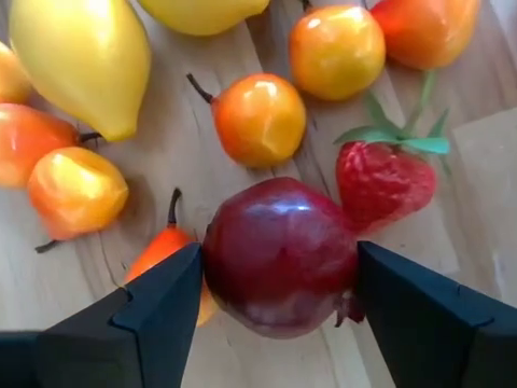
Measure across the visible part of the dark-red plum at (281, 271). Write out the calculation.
True size ≈ 4.4 cm
Opposite edges: (273, 178), (288, 337)
Apparent size = √((288 − 273)² + (337 − 178)²) = 160 px
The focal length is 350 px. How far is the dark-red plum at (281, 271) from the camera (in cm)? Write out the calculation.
Depth = focal length × true size / apparent size = 350 × 4.4 / 160 = 9.6 cm
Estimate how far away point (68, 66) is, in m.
0.110
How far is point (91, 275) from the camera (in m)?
0.140
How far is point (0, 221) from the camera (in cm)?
14.5
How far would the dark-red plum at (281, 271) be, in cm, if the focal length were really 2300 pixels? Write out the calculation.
Depth = focal length × true size / apparent size = 2300 × 4.4 / 160 = 63.2 cm
